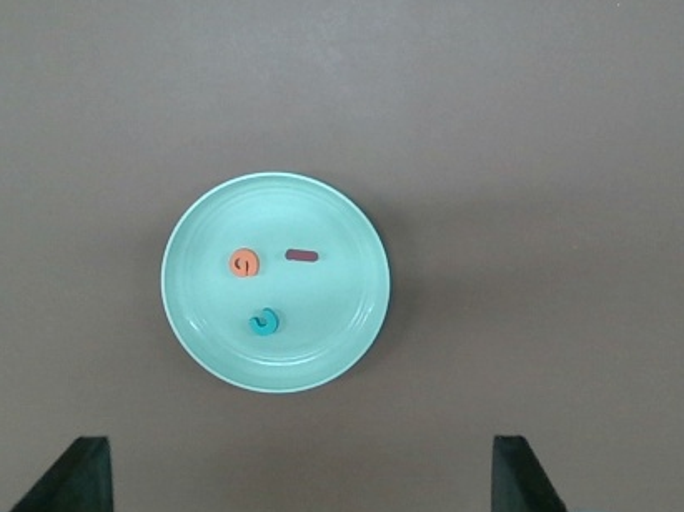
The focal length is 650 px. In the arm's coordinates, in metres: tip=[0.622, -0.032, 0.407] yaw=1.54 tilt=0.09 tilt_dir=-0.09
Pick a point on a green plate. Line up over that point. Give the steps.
Green plate: pixel (348, 333)
Going straight down, the gripper lands at: (335, 197)
Error right in the picture ~ 0.010 m
Error up in the picture ~ -0.125 m
Picture right, in the arm's axes = (cos(yaw), sin(yaw)) = (cos(1.54), sin(1.54)) = (0.031, 1.000)
Picture up, in the arm's axes = (-sin(yaw), cos(yaw)) = (-1.000, 0.031)
Move = error right * picture right + error up * picture up = 0.010 * (0.031, 1.000) + (-0.125) * (-1.000, 0.031) = (0.125, 0.006) m
Goal = tip + move = (0.622, -0.032) + (0.125, 0.006) = (0.747, -0.026) m
Distance to move = sqrt(0.125**2 + 0.006**2) = 0.125 m
Lined up already (within 0.02 m)? 0.125 >= 0.02, so no
